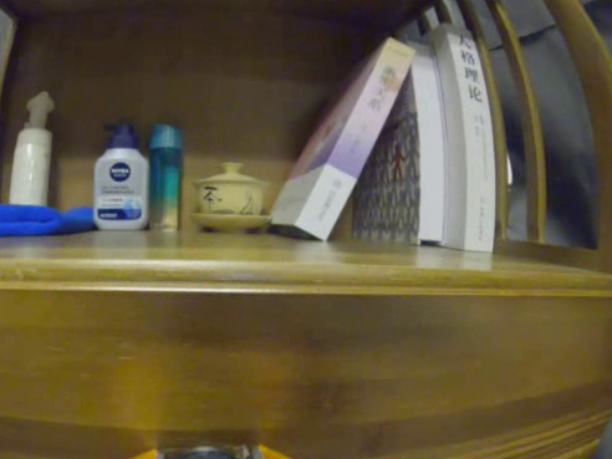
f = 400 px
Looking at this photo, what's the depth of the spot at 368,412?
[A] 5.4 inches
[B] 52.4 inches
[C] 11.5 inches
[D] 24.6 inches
A

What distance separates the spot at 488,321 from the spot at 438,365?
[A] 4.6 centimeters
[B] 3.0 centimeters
B

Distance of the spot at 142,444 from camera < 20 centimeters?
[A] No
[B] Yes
B

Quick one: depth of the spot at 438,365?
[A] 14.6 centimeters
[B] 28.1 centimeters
A

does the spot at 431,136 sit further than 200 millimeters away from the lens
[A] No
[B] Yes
B

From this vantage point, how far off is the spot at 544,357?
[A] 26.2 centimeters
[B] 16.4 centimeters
B

